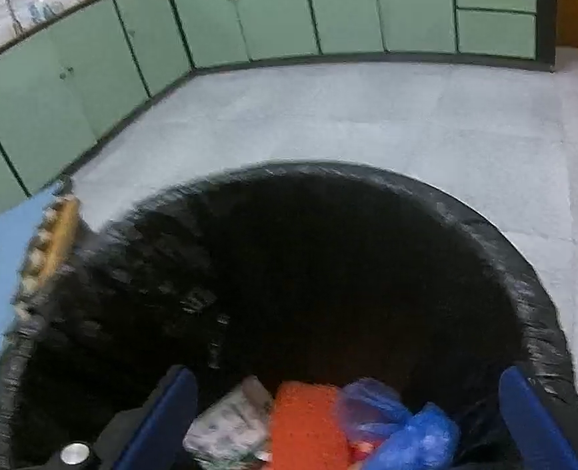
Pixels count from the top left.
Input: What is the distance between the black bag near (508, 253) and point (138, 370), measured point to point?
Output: Roughly 11.1 inches in a straight line.
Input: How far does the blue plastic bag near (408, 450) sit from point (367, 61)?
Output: Close to 81.8 inches.
